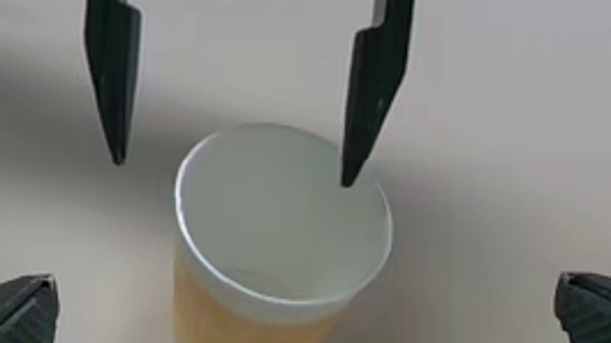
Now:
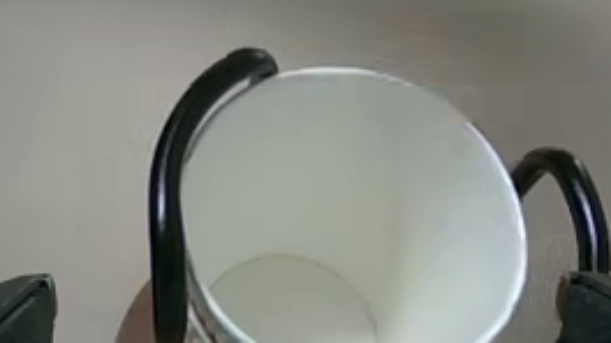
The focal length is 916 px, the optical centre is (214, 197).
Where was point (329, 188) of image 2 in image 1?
out of view
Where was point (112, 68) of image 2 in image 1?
out of view
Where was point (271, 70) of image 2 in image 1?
out of view
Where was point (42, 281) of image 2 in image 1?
on the gripper
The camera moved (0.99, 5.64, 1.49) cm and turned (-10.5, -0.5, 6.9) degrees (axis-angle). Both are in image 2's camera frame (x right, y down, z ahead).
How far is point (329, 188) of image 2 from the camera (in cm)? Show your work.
In image 1: out of view, so can't triangulate
Estimated depth ≈ 24.0 cm
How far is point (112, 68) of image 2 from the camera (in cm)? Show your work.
In image 1: out of view, so can't triangulate
Estimated depth ≈ 33.4 cm
